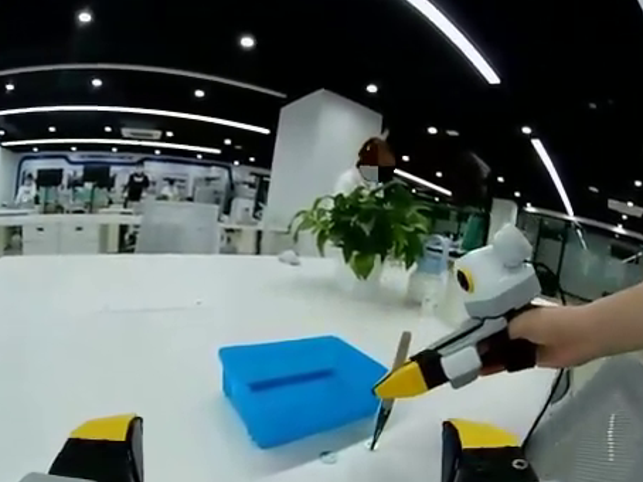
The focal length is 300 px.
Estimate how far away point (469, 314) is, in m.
0.273
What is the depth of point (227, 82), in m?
3.125
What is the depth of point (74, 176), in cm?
392.2
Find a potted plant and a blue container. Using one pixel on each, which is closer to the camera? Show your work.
Potted plant: pixel (378, 226), depth ~ 73.9 cm
Blue container: pixel (293, 390), depth ~ 34.7 cm
Compare the depths: 34.7 < 73.9
Answer: blue container
